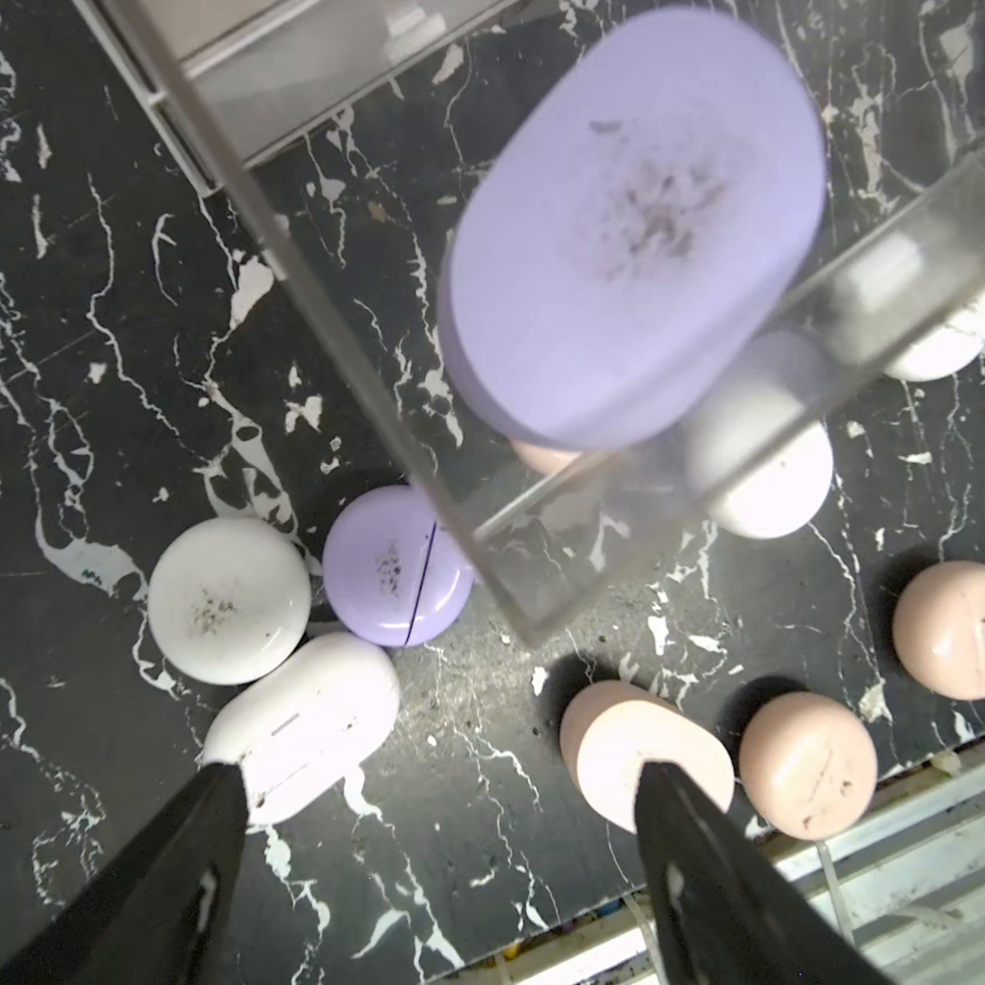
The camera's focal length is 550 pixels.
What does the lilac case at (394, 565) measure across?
4.3 centimeters
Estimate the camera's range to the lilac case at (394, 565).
17.5 centimeters
